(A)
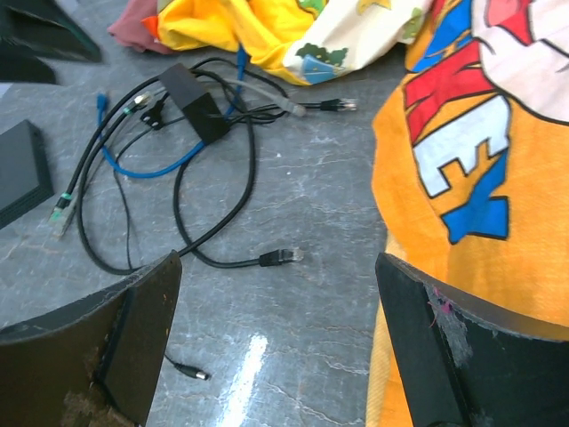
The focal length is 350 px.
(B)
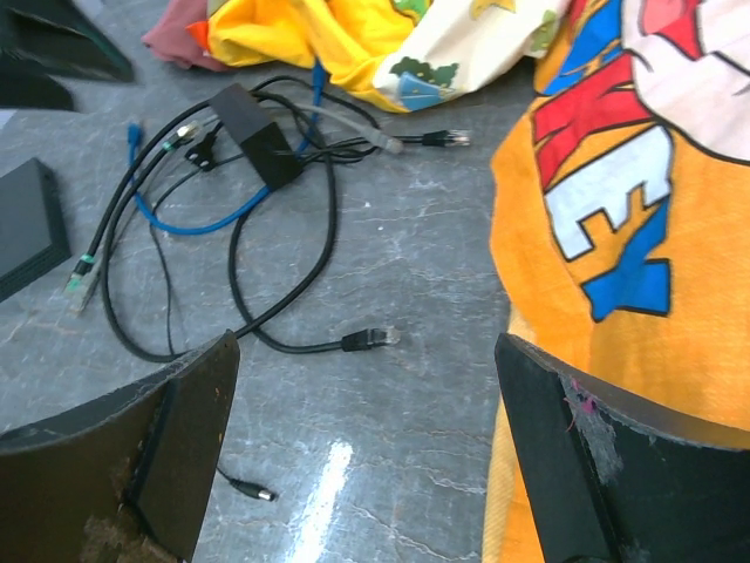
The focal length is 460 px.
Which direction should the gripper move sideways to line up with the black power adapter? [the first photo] Left.
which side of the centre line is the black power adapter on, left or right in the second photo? Left.
